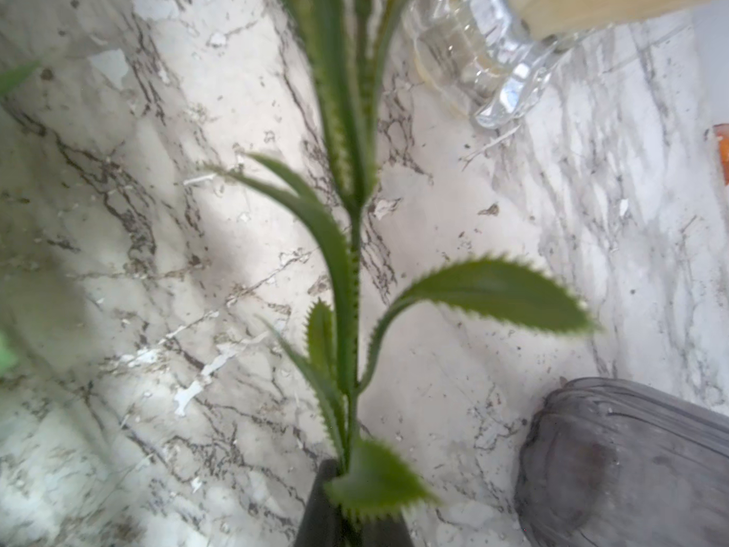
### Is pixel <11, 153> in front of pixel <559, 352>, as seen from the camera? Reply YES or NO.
YES

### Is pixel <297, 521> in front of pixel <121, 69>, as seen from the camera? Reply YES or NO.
NO

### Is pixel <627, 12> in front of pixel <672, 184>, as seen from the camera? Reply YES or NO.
YES

